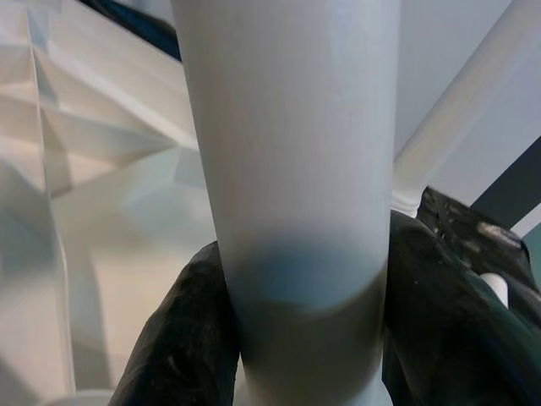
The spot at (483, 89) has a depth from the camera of 33 centimeters.
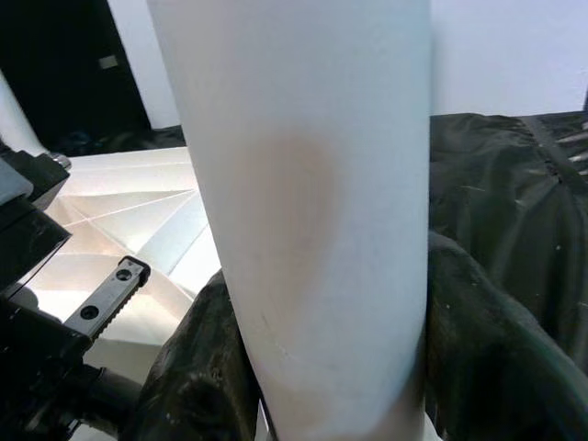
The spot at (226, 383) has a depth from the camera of 6 centimeters.
